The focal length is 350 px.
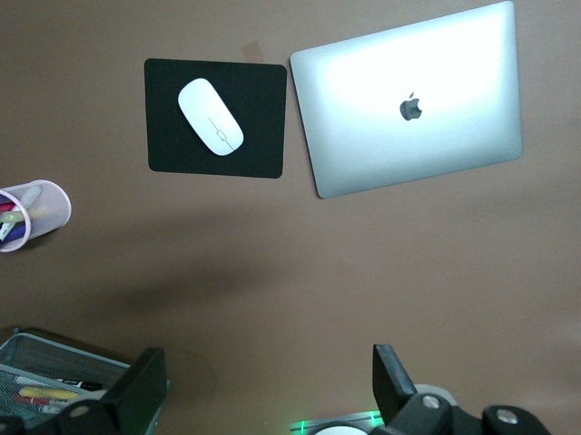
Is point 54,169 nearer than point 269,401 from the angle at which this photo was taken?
Yes

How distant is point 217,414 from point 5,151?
57.0cm

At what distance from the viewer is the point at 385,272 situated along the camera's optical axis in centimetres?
56.9

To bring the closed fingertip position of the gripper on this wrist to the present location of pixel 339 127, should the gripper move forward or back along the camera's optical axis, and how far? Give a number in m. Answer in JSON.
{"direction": "forward", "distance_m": 0.344}

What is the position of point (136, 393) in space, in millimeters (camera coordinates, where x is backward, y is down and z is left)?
(-123, 61, 55)

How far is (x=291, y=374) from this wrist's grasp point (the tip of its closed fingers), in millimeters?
506

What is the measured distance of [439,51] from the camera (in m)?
0.48

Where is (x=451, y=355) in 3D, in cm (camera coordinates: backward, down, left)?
(-60.3, 23.2, -27.3)

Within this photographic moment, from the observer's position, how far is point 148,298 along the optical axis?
59.6cm

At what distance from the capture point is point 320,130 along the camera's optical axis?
1.673ft

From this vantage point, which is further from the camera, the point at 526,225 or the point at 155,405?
the point at 526,225

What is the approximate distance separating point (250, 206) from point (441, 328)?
380mm

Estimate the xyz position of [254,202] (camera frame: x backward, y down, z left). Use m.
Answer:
(-0.547, -0.029, 0.060)

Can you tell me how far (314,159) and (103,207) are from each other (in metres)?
0.34

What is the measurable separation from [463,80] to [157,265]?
1.780 ft

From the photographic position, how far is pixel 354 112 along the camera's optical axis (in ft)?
1.65

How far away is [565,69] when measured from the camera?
1.584 feet

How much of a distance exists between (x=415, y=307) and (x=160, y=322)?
1.428ft

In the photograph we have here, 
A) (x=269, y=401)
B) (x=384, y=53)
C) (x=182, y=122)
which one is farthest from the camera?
(x=269, y=401)

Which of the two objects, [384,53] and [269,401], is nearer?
[384,53]

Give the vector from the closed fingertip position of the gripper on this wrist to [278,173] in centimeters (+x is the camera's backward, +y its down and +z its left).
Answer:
(-37.0, -13.5, 1.3)

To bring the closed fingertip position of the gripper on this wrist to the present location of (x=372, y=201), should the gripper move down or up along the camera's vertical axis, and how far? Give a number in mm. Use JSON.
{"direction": "up", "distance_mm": 93}

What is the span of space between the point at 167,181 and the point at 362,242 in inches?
12.57

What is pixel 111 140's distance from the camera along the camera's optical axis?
53.0 cm

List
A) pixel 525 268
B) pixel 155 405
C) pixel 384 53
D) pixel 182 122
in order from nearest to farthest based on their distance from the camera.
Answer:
pixel 155 405 < pixel 384 53 < pixel 182 122 < pixel 525 268

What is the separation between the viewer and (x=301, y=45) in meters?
0.49

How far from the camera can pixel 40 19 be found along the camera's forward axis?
0.49 meters
